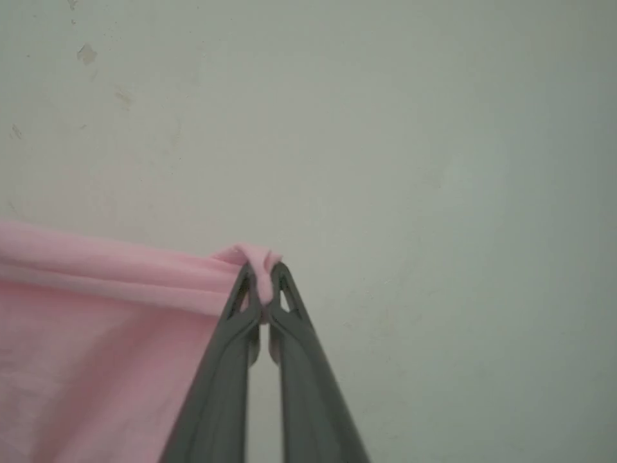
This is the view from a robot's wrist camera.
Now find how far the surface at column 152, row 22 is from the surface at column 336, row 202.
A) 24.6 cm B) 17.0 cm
A) 24.6 cm

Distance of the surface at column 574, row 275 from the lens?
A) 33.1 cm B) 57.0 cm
A) 33.1 cm

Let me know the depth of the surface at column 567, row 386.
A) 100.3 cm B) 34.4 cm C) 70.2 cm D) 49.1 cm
B) 34.4 cm

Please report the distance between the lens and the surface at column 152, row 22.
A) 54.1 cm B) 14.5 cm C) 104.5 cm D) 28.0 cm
D) 28.0 cm

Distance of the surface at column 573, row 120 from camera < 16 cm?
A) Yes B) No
B) No

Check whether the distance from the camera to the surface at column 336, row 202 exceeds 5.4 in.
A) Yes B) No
A) Yes

